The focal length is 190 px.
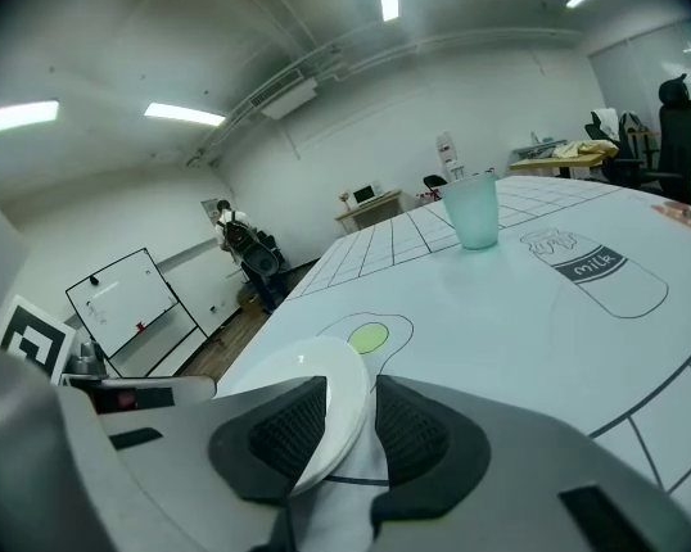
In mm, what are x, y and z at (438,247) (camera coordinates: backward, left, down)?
(-318, -163, -51)

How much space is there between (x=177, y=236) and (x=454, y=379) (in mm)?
3723

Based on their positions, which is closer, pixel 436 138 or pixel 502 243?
pixel 502 243

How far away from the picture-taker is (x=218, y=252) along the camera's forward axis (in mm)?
3259

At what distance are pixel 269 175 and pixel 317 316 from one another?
417.8 cm

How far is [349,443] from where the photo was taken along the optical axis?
0.318 ft

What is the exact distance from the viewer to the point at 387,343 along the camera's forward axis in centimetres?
17.7

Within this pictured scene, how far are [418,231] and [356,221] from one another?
125.56 inches

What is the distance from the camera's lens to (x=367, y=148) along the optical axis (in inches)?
117.02

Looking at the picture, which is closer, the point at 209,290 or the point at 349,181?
the point at 209,290

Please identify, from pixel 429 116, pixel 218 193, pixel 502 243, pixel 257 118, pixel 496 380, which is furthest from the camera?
pixel 218 193

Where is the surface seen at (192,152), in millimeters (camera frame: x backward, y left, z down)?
(-2653, 2806, -2267)

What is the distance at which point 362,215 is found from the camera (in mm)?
3441

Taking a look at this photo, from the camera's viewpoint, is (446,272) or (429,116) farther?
(429,116)

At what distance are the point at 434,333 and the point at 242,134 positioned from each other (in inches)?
192.57

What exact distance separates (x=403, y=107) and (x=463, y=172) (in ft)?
4.82

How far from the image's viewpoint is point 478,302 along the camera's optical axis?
0.17m

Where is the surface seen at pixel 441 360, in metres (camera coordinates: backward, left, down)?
(-0.133, -0.074, 0.065)

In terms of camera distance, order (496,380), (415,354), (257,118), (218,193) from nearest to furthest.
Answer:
(496,380) → (415,354) → (257,118) → (218,193)

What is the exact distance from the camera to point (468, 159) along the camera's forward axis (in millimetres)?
2609

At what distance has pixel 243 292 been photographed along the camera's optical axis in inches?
137.29

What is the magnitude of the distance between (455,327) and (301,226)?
397.9cm

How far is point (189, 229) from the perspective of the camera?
2.75 m
